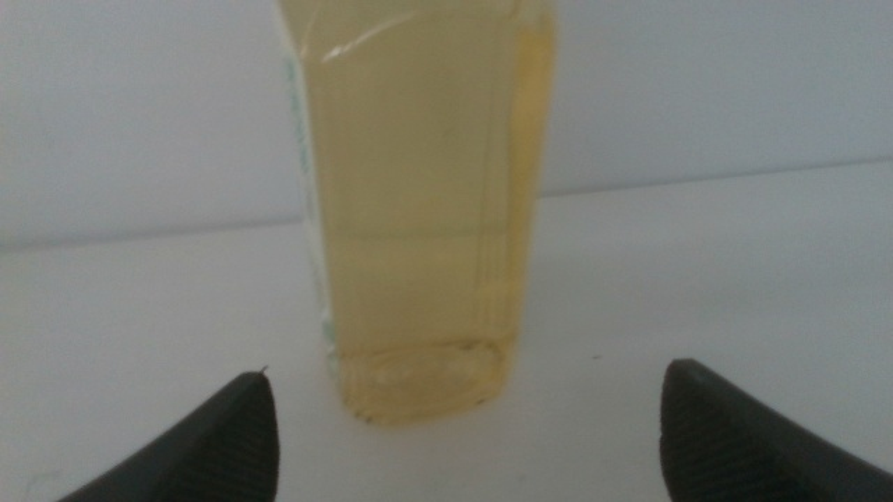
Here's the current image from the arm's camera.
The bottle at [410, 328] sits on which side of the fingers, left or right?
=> left
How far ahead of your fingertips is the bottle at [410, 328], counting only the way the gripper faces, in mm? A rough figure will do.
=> 105
